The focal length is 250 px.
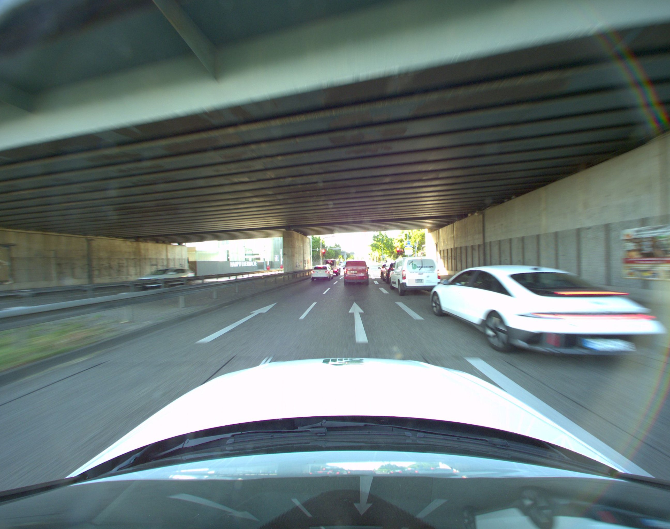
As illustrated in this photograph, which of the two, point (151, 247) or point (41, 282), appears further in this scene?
point (151, 247)

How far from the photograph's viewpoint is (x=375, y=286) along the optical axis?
17.1 meters

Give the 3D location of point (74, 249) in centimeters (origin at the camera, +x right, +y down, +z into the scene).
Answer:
(-2451, -123, 2321)

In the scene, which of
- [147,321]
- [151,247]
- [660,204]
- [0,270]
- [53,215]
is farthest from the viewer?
[151,247]

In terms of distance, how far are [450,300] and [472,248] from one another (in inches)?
546

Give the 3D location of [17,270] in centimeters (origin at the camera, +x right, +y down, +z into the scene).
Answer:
(-2485, 57, 1936)

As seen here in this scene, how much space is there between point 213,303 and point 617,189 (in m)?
14.0

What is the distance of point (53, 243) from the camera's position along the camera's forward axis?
21.6 m

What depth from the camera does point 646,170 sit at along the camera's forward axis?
707 centimetres

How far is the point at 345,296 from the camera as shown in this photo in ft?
38.6

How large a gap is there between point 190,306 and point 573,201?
1463 centimetres

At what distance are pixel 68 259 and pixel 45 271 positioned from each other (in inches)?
76.4

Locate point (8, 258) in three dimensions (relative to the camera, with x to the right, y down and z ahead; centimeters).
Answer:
(-2483, -31, 1882)

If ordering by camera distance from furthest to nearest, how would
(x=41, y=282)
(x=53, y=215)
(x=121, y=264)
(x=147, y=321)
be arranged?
(x=121, y=264) → (x=41, y=282) → (x=53, y=215) → (x=147, y=321)

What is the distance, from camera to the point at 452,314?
249 inches

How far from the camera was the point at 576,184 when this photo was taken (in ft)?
30.8

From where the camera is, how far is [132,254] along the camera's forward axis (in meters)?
29.0

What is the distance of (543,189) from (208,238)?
34117mm

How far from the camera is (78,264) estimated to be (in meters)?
23.4

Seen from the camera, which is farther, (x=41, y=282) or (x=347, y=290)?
(x=41, y=282)

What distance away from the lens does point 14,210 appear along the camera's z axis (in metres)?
15.1

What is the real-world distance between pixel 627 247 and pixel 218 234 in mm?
31404

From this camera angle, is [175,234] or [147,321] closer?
[147,321]
